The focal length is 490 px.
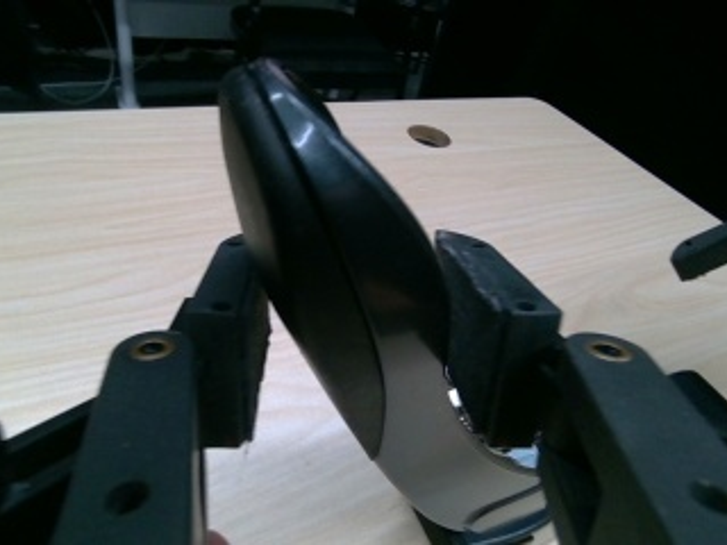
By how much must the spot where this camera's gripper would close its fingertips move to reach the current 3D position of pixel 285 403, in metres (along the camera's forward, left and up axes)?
(0.158, 0.044, -0.066)

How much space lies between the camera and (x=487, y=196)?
49.0 cm

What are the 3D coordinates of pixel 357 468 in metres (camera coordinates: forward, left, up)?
(0.255, 0.004, -0.102)

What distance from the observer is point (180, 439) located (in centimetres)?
5.4

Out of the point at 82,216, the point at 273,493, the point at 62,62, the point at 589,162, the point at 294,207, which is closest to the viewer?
the point at 294,207

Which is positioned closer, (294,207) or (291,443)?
(294,207)

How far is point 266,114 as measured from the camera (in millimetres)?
67

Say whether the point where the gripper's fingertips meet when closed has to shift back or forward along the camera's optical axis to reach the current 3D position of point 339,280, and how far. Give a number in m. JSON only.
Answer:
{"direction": "back", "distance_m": 0.040}

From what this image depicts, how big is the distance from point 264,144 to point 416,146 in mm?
484

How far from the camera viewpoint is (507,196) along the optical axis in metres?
0.50

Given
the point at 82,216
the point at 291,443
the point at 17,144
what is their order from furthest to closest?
the point at 17,144
the point at 82,216
the point at 291,443

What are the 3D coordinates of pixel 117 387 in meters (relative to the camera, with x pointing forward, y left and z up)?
(0.061, 0.032, -0.015)

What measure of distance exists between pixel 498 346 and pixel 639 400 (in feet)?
0.07

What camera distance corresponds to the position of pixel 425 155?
1.704 feet

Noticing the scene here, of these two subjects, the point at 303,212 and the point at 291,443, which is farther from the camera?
the point at 291,443

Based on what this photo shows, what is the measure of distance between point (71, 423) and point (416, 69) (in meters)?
1.56

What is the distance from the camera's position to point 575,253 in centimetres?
45.3

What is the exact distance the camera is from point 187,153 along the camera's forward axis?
41.8cm

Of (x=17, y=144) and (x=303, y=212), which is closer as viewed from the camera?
(x=303, y=212)

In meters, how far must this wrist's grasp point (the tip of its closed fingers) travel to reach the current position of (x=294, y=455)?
0.17

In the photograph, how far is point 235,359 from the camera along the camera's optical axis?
0.252ft

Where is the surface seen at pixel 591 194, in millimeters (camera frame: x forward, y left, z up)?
(544, -239, 83)

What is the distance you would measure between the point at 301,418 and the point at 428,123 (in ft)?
1.37

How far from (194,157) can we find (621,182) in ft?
1.53

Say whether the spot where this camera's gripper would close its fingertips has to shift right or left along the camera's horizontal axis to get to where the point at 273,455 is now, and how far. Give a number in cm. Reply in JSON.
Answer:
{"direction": "left", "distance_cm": 4.6}

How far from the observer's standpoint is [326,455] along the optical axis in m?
0.26

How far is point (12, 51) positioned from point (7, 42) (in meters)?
0.02
